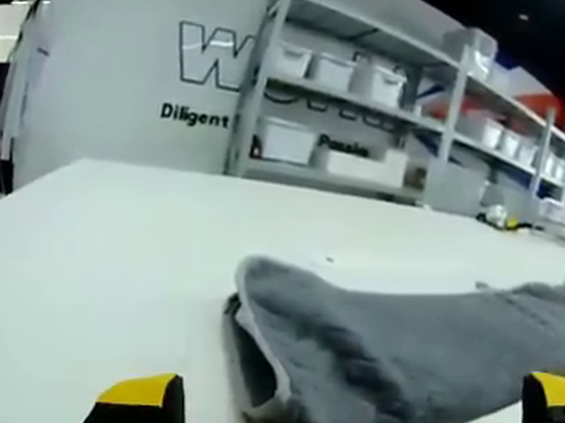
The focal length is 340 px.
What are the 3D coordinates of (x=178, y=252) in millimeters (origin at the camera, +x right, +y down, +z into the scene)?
(-116, 43, 365)

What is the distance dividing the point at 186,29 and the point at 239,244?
2.40m

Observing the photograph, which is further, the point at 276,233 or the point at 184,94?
the point at 184,94

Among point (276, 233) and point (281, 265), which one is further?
point (276, 233)

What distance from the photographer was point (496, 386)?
18.9 centimetres

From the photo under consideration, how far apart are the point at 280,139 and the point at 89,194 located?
1.88m

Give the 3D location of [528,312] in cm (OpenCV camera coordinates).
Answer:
(29.6, 12.4, 32.7)

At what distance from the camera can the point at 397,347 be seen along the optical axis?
0.23m

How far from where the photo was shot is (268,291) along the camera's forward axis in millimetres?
238

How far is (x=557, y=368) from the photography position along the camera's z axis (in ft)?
0.68

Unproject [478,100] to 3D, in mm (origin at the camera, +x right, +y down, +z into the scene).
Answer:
(2014, -1218, 3070)

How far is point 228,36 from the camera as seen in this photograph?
7.782 feet

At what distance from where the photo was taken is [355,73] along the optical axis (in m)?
2.30

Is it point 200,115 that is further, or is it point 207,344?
point 200,115

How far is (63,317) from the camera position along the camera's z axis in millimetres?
202

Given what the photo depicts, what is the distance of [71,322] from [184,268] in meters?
0.14

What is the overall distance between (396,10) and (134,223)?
3188mm

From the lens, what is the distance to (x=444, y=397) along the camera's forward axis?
174 millimetres

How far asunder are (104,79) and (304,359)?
2570mm

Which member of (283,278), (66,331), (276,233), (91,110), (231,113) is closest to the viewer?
(66,331)

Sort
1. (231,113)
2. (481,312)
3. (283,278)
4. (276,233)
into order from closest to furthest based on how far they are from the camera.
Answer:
1. (283,278)
2. (481,312)
3. (276,233)
4. (231,113)

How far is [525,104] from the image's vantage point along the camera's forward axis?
3.51 metres

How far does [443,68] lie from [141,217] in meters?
2.86
